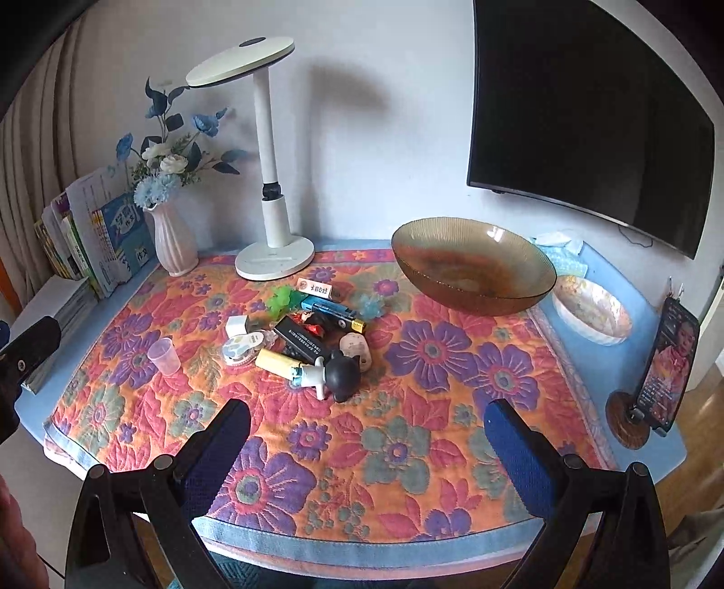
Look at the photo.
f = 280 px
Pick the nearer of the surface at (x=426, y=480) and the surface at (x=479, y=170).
the surface at (x=426, y=480)
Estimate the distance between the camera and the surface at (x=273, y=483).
0.207 m
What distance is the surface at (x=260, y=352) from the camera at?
0.313 m
